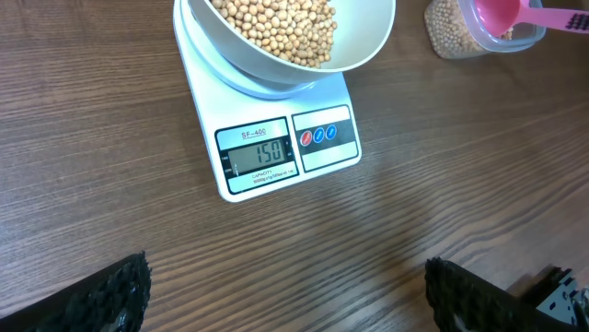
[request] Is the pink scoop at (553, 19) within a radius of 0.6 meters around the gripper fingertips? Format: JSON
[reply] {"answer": true}
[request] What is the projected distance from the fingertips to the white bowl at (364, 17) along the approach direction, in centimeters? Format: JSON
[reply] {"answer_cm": 21.8}
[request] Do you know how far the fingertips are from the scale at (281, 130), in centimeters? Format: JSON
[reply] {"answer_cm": 18.7}
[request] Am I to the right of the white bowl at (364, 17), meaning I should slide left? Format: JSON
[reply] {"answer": false}
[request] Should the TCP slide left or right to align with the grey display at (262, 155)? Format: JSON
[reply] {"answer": "left"}
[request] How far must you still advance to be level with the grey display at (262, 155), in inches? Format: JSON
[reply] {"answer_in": 6.7}
